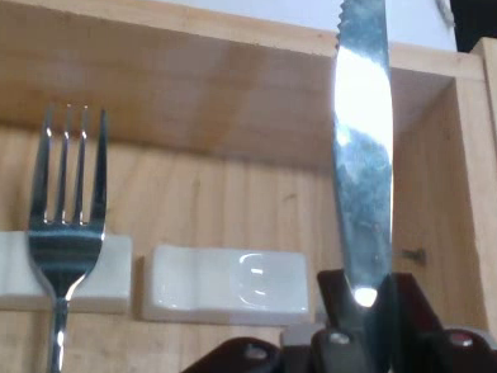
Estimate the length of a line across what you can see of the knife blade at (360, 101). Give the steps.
Physical size ≈ 1.4 cm
Endpoints: (332, 101), (391, 101)
Apparent size = 391 - 332 = 59 px
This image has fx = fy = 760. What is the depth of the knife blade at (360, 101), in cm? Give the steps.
Distance = focal length · physical size / apparent size = 760 · 1.4 / 59 = 18.0 cm
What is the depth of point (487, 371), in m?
0.127
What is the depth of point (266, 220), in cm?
38.9
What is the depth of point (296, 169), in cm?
40.7
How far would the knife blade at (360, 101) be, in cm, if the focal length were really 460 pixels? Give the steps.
Distance = focal length · physical size / apparent size = 460 · 1.4 / 59 = 10.9 cm
